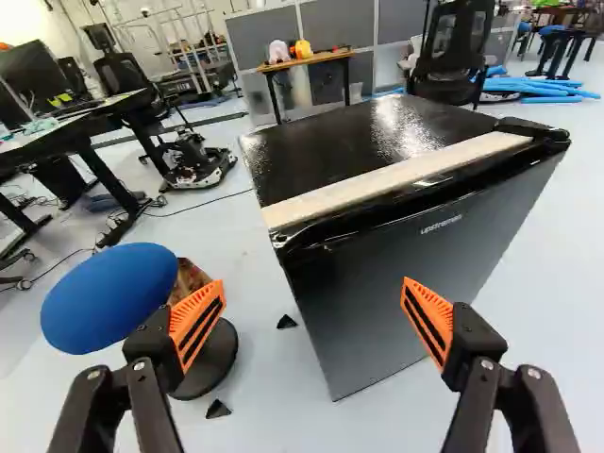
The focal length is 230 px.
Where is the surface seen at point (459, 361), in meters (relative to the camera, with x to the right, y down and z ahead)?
(0.074, 0.064, 0.111)

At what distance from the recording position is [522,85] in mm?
2413

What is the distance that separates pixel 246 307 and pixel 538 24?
6633 mm

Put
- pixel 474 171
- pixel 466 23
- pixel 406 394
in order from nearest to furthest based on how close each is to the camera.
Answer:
pixel 474 171 < pixel 406 394 < pixel 466 23

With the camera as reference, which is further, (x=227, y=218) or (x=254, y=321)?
(x=227, y=218)

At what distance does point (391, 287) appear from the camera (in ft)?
1.278

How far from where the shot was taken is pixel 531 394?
90 millimetres

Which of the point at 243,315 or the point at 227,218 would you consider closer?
the point at 243,315

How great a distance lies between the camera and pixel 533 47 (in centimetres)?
407.3

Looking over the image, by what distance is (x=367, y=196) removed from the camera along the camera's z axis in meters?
0.283

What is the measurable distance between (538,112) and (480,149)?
2.952m

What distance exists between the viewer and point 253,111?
10.023 ft

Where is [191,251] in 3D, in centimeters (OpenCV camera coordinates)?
(-76.5, 10.6, 143.0)

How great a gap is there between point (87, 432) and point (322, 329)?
353 millimetres

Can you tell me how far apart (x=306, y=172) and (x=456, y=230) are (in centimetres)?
25.0

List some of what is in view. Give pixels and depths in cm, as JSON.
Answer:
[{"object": "pale strip", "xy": [405, 177], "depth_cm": 30.1}]

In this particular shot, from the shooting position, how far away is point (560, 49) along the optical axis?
2437mm

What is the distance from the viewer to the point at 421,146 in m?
0.361
